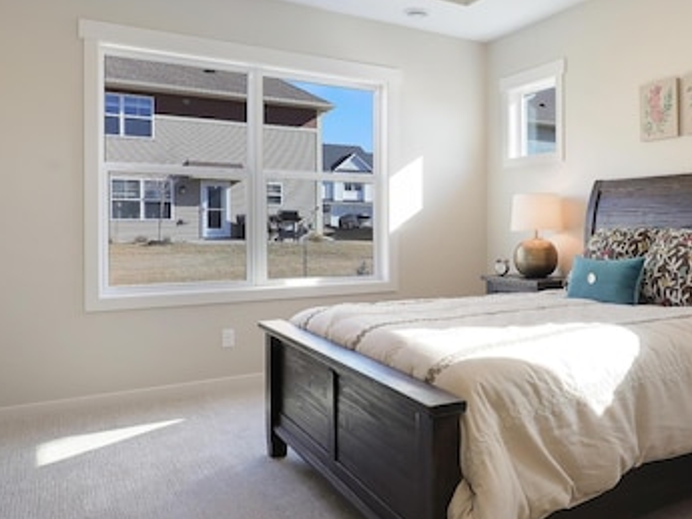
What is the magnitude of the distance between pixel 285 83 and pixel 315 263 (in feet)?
4.51

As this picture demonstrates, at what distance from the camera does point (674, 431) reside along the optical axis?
2.06m

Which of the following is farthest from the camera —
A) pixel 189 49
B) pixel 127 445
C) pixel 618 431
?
pixel 189 49

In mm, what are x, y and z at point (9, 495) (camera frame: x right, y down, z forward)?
(-1356, 972, 2927)

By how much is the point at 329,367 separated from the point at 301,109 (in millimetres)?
2848

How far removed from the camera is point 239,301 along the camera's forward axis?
4581mm

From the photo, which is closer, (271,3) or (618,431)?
(618,431)

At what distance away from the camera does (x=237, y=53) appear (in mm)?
4452

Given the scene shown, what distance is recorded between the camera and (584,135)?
169 inches

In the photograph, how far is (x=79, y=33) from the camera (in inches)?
161

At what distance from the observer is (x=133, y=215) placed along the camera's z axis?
443cm

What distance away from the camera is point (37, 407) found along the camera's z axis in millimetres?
4083

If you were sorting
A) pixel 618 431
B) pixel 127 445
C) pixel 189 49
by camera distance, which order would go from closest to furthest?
pixel 618 431 → pixel 127 445 → pixel 189 49

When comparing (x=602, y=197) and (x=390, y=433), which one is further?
(x=602, y=197)

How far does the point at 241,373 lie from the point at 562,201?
2624 mm

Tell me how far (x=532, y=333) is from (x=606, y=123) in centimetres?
254

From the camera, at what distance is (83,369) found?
421 cm

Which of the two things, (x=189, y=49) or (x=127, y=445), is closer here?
(x=127, y=445)

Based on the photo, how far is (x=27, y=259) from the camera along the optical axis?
406 cm

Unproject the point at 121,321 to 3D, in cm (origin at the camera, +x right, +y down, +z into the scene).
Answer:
(-137, 38, 429)

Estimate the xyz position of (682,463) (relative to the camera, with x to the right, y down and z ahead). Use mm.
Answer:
(1247, 761, 2173)

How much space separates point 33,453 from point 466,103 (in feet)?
12.7

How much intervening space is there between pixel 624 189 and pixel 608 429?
240 cm
